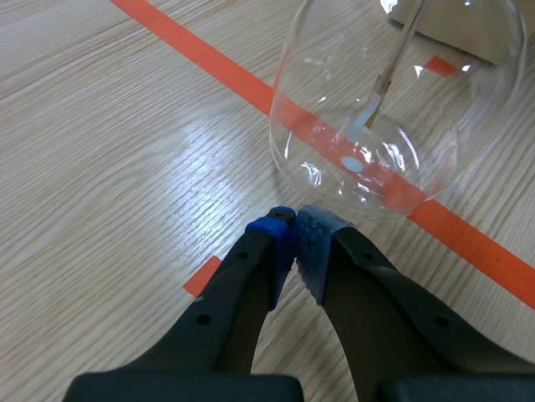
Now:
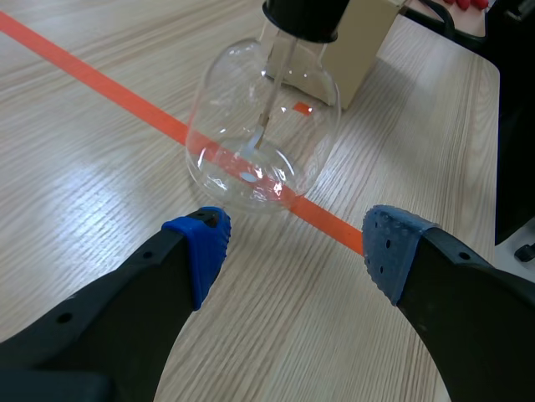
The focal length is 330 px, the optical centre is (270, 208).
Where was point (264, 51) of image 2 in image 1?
out of view
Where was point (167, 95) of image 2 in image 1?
[259, 54]
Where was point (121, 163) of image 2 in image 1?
[195, 141]
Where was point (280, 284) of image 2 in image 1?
hidden
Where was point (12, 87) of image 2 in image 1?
[95, 51]
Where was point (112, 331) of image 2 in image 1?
on the gripper
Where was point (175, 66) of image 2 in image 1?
[272, 16]
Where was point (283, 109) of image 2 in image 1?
[417, 68]
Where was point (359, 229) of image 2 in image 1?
[516, 254]
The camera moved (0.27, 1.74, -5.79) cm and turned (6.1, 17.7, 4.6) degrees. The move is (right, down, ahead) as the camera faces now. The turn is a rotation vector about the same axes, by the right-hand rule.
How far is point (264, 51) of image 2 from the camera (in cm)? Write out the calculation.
Same point in image 1: out of view, so can't triangulate
Estimated depth ≈ 16.2 cm
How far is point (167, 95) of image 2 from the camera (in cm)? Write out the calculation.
Same point in image 1: (259, 54)
Lens distortion: small
Without the rotation = (259, 54) rotated by (-6.1, -17.7, -4.6) degrees = (144, 92)
Disparity in x = 144 - 167 = -23 px
Pixels from centre = 144 - 270 = -126 px
Depth = (focal length · move right - pixels from centre · move ahead) / disparity = (330 · 0.27 - (-126) · (-5.79)) / (-23) = (89.1 - 729.54) / (-23) = -640.44 / (-23) = 27.8 cm
